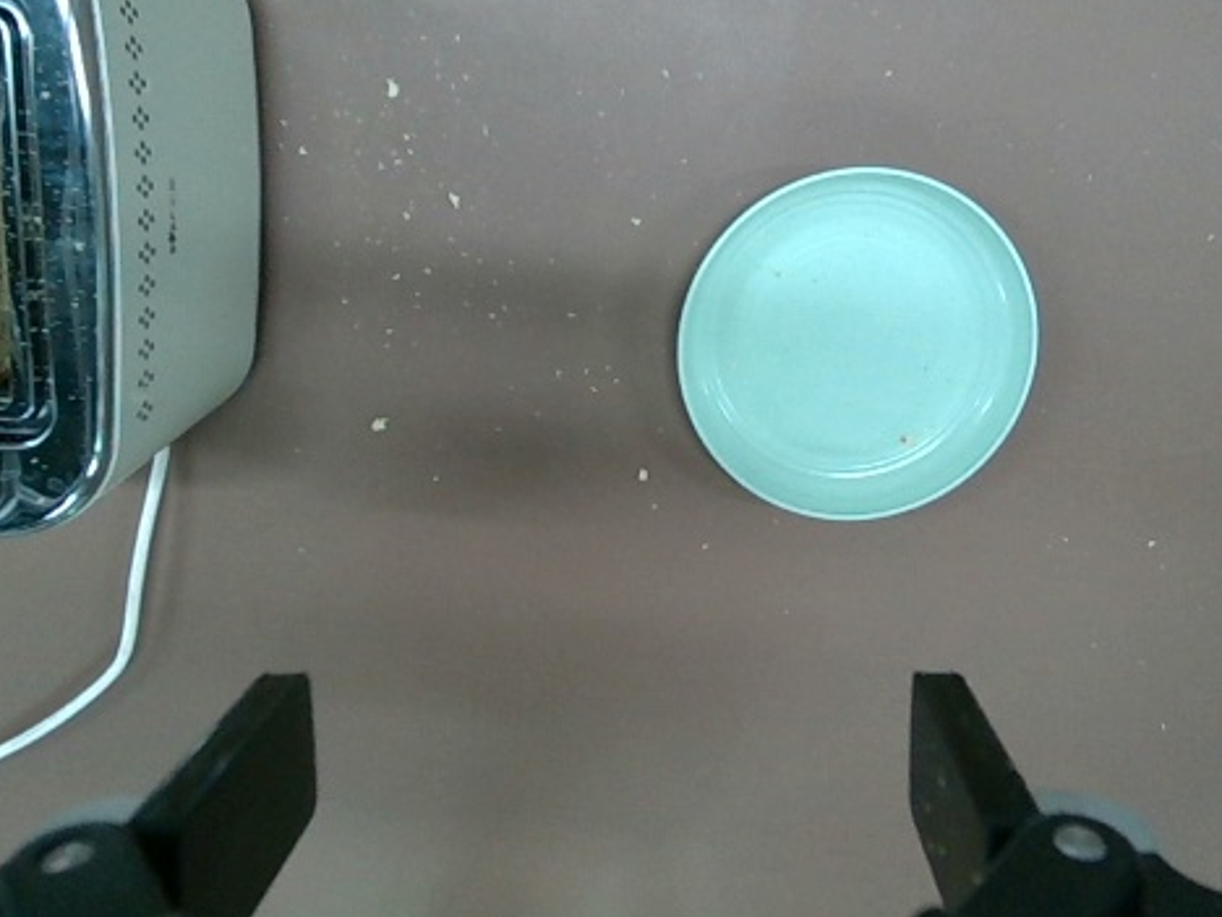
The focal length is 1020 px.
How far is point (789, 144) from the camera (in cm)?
54.7
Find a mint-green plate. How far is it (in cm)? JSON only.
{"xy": [860, 314], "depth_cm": 56.3}
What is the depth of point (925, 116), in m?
0.55
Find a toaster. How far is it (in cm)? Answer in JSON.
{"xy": [100, 27], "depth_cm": 35.9}
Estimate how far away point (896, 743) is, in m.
0.63
